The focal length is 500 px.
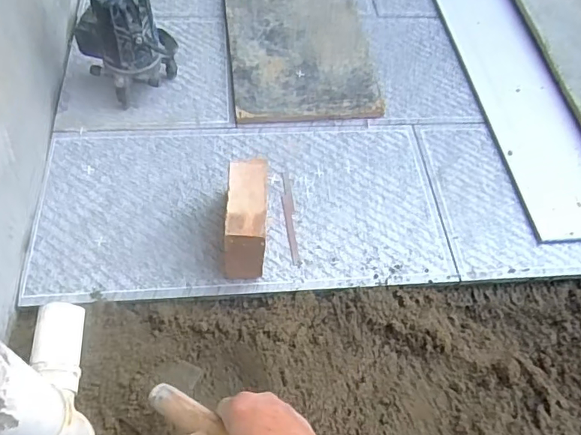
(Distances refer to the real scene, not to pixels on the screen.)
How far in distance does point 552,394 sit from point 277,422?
428 millimetres

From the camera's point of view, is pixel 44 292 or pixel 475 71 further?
pixel 475 71

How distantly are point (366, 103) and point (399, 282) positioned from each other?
33.0 cm

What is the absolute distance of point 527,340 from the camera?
70.2 centimetres

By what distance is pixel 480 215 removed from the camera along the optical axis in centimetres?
77.6

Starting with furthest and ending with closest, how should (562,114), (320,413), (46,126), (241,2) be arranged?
(241,2) → (562,114) → (46,126) → (320,413)

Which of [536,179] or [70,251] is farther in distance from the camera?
[536,179]

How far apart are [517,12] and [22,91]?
0.927 metres

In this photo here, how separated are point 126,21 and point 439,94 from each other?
546 millimetres

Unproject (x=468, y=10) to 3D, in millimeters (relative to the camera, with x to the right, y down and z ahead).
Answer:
(367, -429, 1044)

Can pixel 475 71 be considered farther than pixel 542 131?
Yes

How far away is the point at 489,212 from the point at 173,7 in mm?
723

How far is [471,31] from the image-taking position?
3.321 ft

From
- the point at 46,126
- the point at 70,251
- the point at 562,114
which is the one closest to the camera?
the point at 70,251

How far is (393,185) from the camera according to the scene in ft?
2.607

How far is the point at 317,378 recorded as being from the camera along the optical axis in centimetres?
63.3

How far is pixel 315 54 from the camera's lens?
0.923 m

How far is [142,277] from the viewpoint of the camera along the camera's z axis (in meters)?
0.679

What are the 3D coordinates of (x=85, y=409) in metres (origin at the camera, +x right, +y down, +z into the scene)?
(-0.231, 0.217, 0.570)

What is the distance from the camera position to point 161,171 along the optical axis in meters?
0.779

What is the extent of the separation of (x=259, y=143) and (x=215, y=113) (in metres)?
0.099

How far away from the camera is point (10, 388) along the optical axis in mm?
365

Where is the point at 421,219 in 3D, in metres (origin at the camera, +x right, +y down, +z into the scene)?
(0.199, 0.003, 0.766)
